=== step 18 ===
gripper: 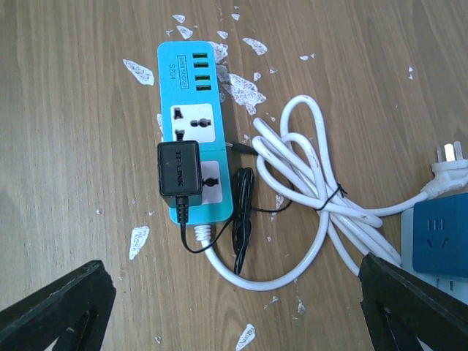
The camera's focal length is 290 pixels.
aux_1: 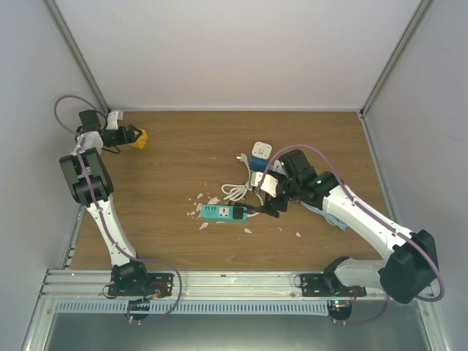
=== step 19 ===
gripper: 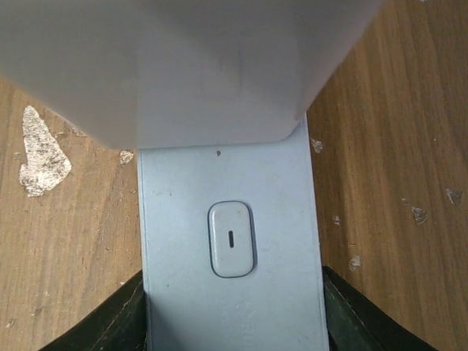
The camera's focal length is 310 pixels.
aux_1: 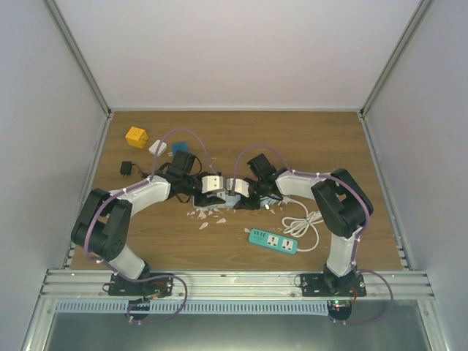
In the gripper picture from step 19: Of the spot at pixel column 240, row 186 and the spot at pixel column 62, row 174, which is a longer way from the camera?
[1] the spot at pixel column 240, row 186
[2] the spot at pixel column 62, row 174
2
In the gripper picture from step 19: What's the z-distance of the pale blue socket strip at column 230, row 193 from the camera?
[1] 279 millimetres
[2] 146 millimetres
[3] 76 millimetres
3
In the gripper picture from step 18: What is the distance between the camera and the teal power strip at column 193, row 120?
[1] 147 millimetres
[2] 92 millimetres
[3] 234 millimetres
3
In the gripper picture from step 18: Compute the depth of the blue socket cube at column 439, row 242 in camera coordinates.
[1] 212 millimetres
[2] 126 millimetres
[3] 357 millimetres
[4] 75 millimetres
1
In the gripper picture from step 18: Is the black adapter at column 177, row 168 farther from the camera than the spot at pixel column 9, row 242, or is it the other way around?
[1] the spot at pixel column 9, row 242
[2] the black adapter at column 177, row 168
1
